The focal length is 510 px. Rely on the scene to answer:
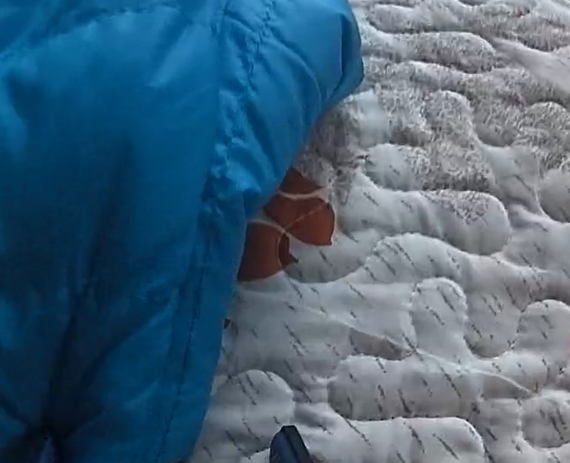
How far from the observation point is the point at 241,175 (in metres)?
0.112

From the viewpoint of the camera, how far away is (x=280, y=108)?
121mm

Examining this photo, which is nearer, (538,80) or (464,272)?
(464,272)

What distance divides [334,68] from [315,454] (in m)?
0.100

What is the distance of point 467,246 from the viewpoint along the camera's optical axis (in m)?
0.139

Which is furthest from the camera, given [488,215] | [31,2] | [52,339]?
[488,215]

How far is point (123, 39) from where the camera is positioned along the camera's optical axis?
0.345 feet

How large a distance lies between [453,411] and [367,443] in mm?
24

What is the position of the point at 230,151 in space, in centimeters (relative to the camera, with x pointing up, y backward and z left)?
(1.8, -11.2, 1.2)

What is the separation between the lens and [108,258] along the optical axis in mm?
97

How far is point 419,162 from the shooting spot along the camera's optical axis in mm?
149

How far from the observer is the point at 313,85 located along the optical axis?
5.09 inches

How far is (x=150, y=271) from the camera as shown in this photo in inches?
3.87

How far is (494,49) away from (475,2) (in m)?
0.025

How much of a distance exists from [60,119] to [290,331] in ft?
0.249

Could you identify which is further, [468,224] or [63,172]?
[468,224]

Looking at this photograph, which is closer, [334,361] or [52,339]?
[52,339]

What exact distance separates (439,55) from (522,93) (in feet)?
0.102

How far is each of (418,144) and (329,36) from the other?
0.139ft

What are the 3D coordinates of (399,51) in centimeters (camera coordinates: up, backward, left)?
(6.3, -16.8, -4.2)

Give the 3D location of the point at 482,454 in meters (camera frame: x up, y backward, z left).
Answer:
(-0.054, -0.116, -0.053)

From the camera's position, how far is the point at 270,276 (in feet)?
0.448

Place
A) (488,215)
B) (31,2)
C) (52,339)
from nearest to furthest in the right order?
(52,339) → (31,2) → (488,215)
